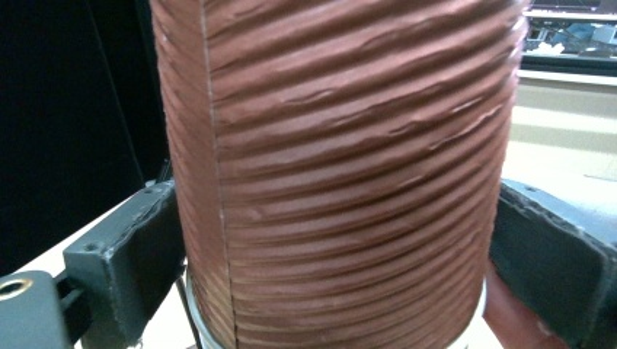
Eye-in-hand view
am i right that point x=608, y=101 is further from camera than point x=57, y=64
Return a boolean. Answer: True
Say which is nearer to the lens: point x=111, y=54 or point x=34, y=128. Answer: point x=34, y=128
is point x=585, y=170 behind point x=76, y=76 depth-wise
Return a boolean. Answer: True
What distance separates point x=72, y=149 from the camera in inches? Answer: 38.4
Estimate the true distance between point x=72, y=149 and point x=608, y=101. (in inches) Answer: 70.8
